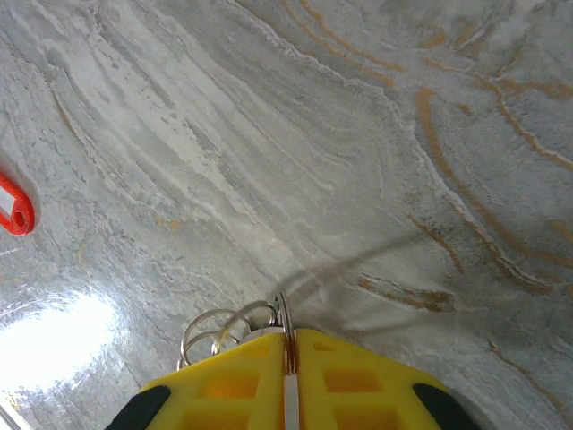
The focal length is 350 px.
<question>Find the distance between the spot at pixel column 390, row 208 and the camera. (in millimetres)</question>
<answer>87 millimetres</answer>
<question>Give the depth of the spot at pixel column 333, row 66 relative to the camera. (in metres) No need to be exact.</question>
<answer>0.09 metres</answer>
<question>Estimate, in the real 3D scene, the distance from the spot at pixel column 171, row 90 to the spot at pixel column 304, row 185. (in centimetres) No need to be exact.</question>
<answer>5 centimetres</answer>
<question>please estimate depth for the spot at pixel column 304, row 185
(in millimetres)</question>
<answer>96 millimetres</answer>
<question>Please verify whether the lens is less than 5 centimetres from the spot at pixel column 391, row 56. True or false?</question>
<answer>false</answer>
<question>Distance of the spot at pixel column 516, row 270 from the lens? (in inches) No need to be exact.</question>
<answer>3 inches</answer>
